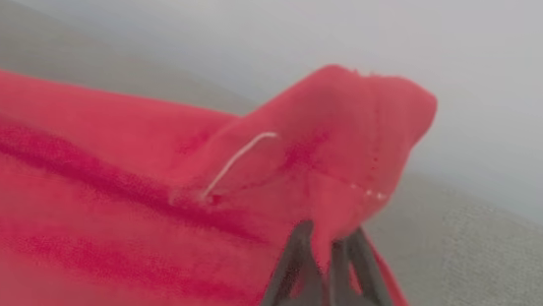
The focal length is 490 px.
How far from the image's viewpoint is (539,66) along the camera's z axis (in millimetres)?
433

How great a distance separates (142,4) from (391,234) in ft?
1.32

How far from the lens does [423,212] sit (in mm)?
398

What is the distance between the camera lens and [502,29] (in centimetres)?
42.1

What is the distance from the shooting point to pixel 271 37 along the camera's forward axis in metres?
0.55

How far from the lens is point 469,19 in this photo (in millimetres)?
426

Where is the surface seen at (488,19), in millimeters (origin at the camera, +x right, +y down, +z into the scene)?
(193, -119, 418)

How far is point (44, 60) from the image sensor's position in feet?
1.62

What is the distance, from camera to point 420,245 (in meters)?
0.38

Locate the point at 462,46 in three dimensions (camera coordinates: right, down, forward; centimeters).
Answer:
(18.3, -10.2, 45.2)

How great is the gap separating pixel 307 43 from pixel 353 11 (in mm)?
75

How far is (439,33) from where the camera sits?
1.483 ft

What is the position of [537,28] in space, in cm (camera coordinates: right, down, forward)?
(23.2, -10.9, 40.5)

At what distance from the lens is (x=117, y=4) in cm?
61.1
